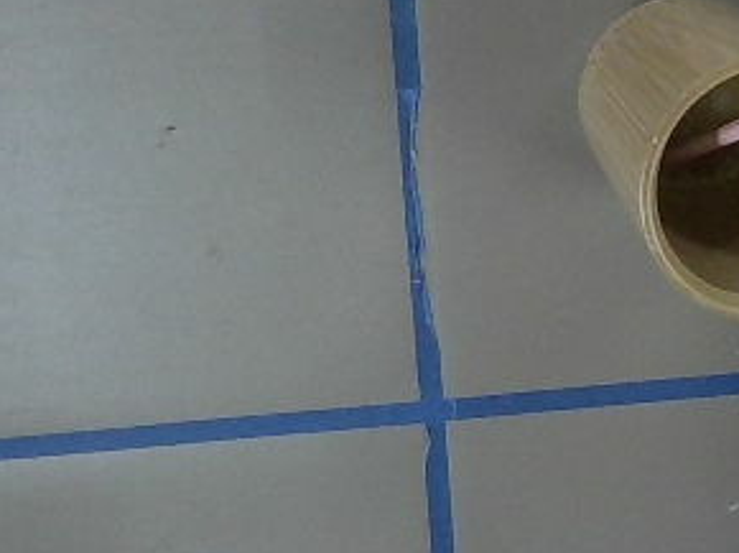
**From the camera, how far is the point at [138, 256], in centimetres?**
approximately 48.5 centimetres

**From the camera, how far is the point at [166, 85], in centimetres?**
approximately 45.9 centimetres

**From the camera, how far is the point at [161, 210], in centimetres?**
approximately 47.7 centimetres

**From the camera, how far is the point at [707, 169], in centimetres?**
approximately 44.5 centimetres

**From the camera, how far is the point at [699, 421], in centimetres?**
approximately 50.4 centimetres

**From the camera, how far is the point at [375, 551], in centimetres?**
approximately 53.2 centimetres

